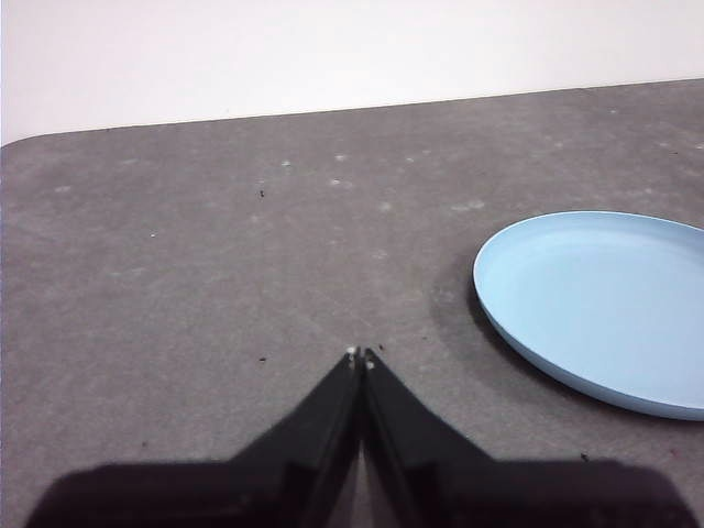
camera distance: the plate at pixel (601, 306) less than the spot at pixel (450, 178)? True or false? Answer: true
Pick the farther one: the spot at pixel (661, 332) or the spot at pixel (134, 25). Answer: spot at pixel (134, 25)
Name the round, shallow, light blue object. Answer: A plate
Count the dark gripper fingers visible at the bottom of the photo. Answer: There are two gripper fingers.
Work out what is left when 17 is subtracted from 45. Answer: Subtracting 17 from 45 leaves 28.
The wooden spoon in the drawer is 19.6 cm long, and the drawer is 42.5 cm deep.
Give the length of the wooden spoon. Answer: The wooden spoon is 19.6 cm long.
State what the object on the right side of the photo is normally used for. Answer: Serving or holding food
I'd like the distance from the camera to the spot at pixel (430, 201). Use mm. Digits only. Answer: 483
